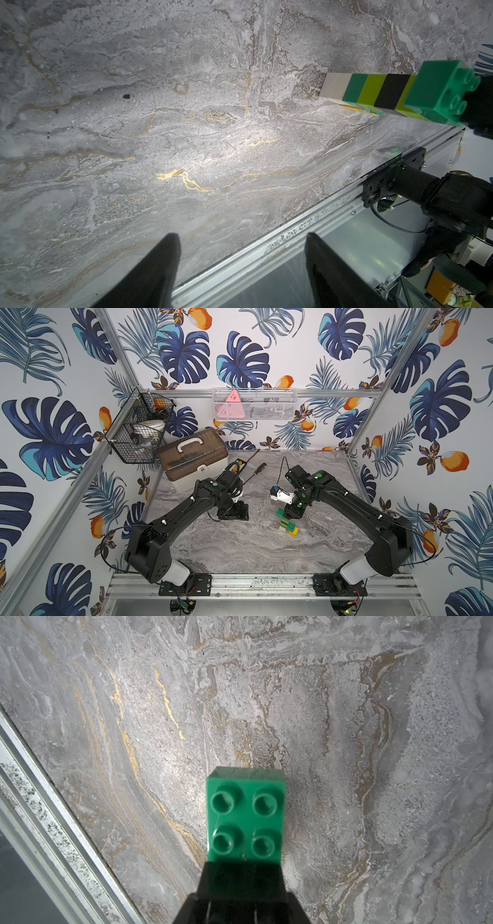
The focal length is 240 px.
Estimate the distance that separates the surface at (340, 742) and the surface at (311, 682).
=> 56 millimetres
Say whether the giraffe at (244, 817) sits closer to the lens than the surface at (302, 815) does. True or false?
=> true
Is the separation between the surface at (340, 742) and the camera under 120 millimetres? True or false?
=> false
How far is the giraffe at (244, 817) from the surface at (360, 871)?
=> 203 millimetres
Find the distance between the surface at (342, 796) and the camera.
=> 227 millimetres
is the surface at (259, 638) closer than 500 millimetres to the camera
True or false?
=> true
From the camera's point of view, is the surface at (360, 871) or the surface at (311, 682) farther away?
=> the surface at (360, 871)
